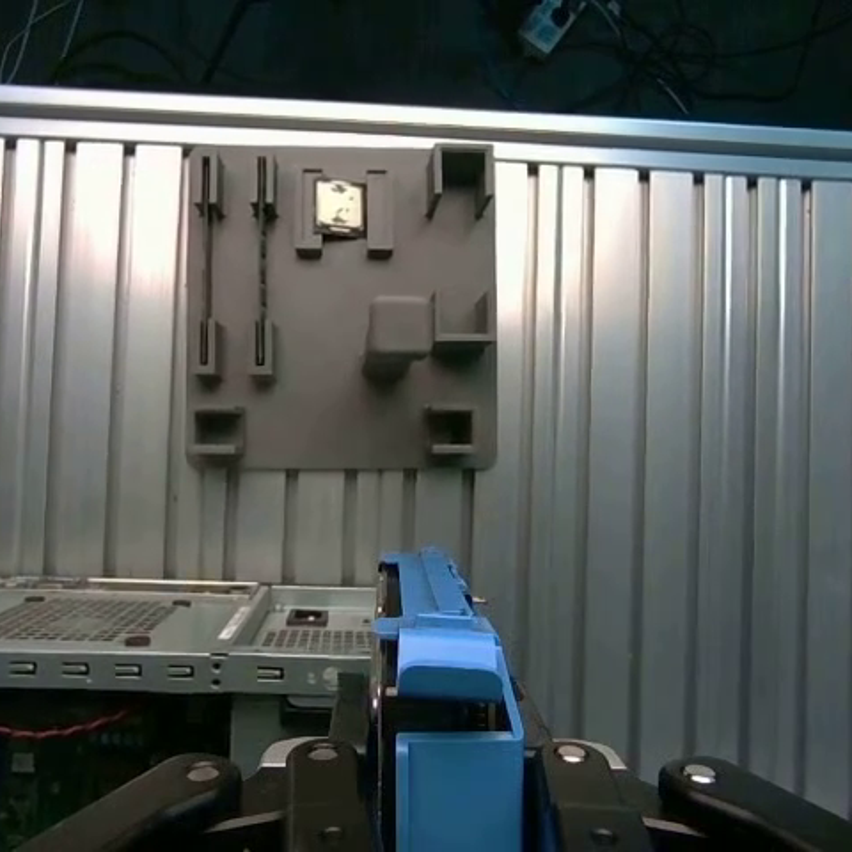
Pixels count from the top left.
1. Can you tell whether the grey parts tray near (343, 265) is broader than 400 mm? Write 1 for yes and 0 for no.
0
